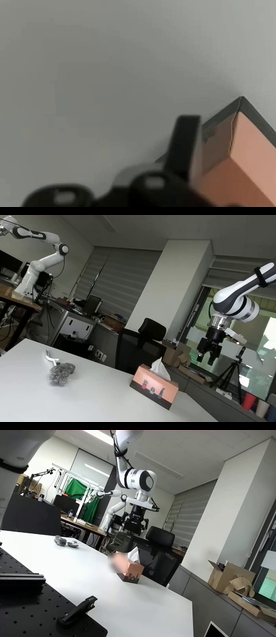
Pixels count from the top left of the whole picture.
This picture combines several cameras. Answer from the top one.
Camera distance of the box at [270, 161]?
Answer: Maybe 16.1 inches.
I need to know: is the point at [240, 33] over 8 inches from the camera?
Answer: Yes.
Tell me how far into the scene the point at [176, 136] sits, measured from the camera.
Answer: Around 5.6 inches.
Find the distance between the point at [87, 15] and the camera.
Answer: About 18.7 inches.
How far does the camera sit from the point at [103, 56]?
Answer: The point at [103, 56] sits about 19.2 inches away.
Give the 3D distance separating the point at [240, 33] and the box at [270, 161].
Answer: Roughly 4.6 inches.
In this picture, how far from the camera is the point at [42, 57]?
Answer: It's 19.8 inches away.
